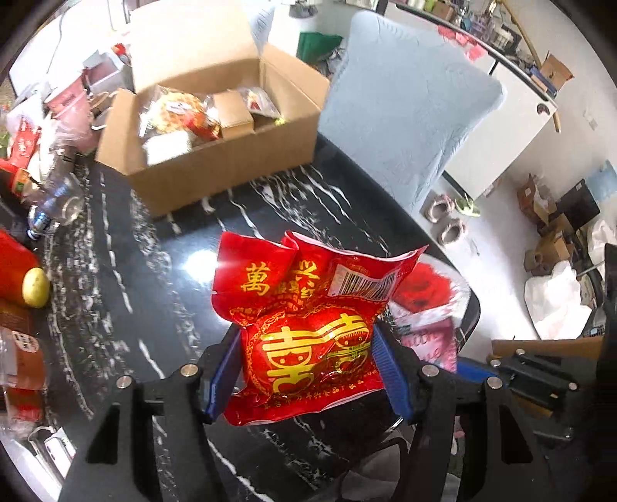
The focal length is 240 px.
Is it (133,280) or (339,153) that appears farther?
(339,153)

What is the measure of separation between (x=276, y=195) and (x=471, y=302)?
0.299 m

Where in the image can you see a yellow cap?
(36, 288)

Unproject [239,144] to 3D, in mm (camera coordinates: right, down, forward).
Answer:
(-71, -121, 219)

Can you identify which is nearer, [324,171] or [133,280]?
[133,280]

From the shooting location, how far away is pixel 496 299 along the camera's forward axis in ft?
3.578

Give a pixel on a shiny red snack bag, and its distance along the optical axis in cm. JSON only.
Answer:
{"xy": [309, 328], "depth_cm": 9.7}

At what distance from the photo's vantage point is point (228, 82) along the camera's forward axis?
1.066 ft

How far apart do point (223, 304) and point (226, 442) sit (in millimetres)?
188

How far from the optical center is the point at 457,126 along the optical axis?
40.2 cm

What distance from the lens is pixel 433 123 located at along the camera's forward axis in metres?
0.435

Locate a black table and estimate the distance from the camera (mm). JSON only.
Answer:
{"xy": [270, 216], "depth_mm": 273}

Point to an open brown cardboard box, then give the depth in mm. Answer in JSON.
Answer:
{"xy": [216, 123], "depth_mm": 274}

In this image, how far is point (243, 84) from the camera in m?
0.342

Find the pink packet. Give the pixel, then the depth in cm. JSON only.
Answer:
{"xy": [433, 342], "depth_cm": 11.2}

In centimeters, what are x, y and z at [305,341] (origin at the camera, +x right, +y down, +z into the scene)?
(-0.1, 3.3, 9.4)

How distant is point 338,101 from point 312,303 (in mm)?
648

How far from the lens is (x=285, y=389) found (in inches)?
3.52

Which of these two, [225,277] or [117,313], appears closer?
[225,277]

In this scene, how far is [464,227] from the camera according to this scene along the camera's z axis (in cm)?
112.9

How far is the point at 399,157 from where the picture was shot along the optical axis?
527mm

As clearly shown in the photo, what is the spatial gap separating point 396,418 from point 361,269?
0.210m
